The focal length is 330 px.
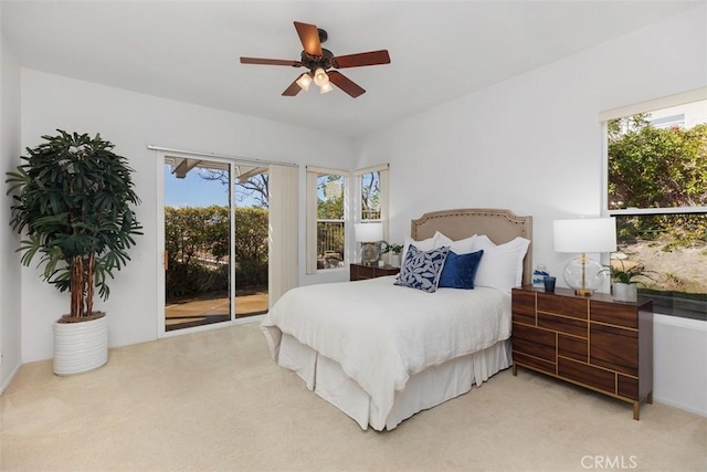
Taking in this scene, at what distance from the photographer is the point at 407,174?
459 cm

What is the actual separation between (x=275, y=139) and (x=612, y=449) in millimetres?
4640

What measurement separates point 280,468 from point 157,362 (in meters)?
2.08

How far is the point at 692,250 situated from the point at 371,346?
2432mm

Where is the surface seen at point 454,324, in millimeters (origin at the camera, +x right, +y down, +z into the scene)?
(726, 635, 2393)

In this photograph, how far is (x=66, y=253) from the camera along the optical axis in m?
2.90

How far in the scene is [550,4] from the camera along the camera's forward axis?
7.48 ft

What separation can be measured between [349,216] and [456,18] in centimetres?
343

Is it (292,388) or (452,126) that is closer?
(292,388)

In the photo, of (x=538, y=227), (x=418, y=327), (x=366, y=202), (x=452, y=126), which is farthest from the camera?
(x=366, y=202)

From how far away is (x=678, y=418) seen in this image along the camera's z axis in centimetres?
222

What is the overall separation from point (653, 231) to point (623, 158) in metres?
0.63

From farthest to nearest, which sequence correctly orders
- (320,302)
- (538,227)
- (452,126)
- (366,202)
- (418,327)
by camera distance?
(366,202) → (452,126) → (538,227) → (320,302) → (418,327)

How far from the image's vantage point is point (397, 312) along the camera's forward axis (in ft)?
7.36

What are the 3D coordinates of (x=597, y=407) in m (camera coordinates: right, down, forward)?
(1.72, 1.21, 2.35)

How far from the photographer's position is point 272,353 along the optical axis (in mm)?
3158

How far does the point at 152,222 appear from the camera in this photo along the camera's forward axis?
12.5ft

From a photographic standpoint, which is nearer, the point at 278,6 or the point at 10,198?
the point at 278,6

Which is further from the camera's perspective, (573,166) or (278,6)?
(573,166)

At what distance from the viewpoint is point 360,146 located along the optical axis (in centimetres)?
541

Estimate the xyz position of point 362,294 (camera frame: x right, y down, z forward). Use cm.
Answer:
(8, 48, 273)

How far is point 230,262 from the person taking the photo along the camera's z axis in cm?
439

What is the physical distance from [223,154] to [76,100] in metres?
1.50
